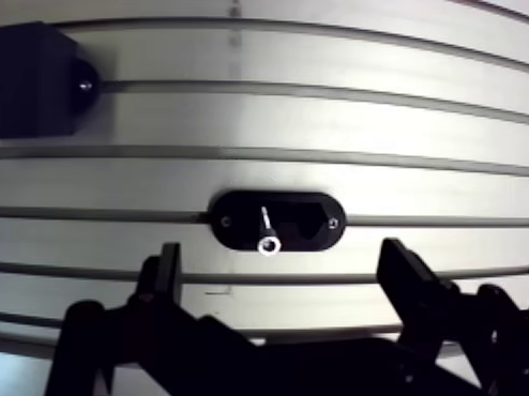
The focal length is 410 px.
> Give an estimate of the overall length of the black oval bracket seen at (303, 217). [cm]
10.4 centimeters
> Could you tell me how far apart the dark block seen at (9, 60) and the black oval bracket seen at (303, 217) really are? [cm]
23.1 centimeters
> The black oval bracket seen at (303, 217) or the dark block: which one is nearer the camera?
The dark block
